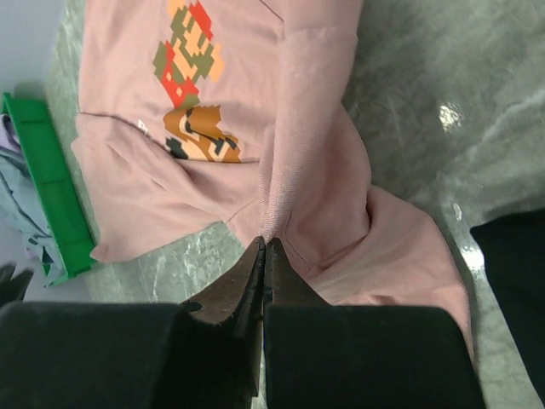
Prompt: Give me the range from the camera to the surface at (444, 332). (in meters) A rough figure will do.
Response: 0.03 m

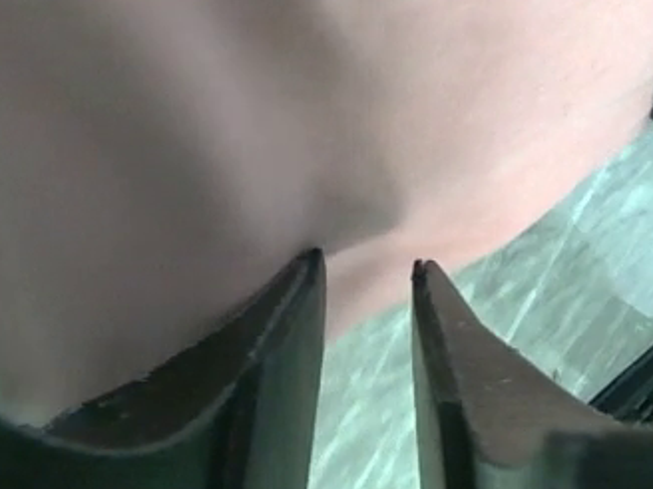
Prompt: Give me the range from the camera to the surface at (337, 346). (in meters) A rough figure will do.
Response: 0.20 m

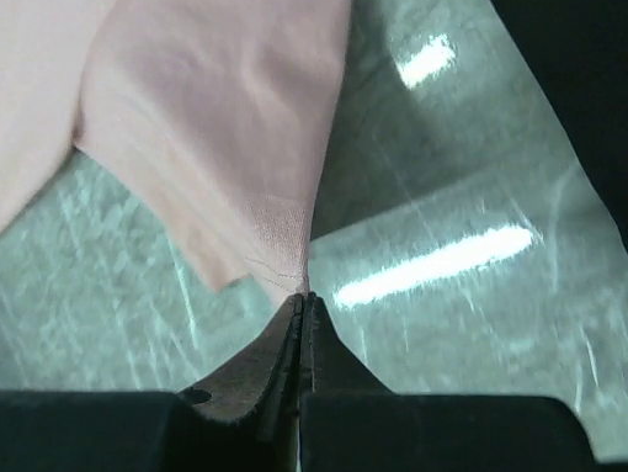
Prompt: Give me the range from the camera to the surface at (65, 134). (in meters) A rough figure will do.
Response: 0.32 m

